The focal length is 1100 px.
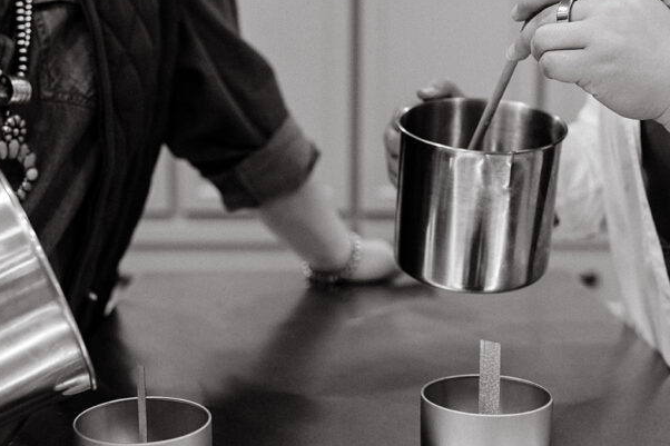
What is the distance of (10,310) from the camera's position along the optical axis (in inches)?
23.2

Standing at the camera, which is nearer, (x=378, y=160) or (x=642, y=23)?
(x=642, y=23)

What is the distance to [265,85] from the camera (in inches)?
44.6

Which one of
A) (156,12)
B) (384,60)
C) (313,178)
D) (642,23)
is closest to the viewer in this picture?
(642,23)

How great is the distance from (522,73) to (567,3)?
4.71 feet

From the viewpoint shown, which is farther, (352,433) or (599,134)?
(599,134)

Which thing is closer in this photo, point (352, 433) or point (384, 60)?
point (352, 433)

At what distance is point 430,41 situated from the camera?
7.10ft

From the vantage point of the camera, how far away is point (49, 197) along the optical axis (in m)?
0.93

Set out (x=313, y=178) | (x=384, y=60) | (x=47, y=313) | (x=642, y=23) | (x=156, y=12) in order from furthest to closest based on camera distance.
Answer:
(x=384, y=60) → (x=313, y=178) → (x=156, y=12) → (x=642, y=23) → (x=47, y=313)

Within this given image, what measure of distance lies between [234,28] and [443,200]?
0.44 meters

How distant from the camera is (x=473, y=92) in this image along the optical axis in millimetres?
2201

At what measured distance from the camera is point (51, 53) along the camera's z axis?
93 centimetres

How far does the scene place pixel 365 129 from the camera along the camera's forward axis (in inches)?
87.0

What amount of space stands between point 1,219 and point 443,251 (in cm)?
31

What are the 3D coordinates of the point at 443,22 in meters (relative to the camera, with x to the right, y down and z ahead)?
(0.21, -0.39, 2.16)

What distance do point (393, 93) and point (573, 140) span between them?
1.05 metres

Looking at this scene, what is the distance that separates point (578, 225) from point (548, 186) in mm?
439

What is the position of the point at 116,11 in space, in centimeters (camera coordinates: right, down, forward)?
(-19, -19, 96)

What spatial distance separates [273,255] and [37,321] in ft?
5.60

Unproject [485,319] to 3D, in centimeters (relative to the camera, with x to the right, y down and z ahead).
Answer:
(14, 9, 102)

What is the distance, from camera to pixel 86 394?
82 centimetres

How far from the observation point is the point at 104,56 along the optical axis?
93cm
